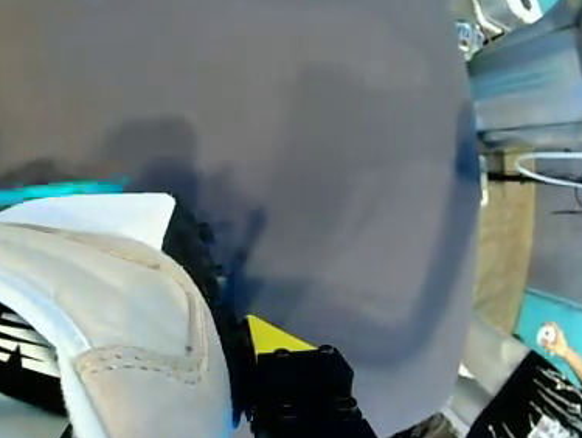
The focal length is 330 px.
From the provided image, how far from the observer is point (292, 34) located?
421mm

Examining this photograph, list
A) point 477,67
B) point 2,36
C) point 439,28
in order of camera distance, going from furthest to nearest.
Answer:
point 477,67
point 439,28
point 2,36

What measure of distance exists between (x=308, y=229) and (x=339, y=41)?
0.287 m

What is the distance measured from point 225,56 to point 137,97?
130mm

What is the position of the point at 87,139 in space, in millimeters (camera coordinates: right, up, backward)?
(-251, 99, -345)

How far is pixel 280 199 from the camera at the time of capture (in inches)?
17.47

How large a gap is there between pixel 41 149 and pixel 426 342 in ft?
2.408

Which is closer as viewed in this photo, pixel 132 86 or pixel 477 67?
pixel 132 86

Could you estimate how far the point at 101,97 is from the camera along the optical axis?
0.343 meters

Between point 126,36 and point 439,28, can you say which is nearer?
point 126,36

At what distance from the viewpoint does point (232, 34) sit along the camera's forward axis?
1.283 feet

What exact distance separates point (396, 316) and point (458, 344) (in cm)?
24.3

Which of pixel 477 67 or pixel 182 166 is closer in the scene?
pixel 182 166

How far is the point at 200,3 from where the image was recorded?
14.54 inches

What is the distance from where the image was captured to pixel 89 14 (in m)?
0.316

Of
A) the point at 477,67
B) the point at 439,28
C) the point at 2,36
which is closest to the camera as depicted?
the point at 2,36

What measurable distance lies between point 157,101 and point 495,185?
1.955m

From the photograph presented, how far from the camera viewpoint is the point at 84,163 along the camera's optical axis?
34.7 cm

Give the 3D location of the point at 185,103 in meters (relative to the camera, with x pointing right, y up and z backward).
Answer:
(-0.131, 0.147, -0.383)

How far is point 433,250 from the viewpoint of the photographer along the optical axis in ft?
1.835

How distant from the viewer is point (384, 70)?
1.575 ft

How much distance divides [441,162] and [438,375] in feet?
1.502

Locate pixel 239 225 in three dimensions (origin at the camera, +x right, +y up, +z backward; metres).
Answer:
(-0.067, -0.009, -0.429)
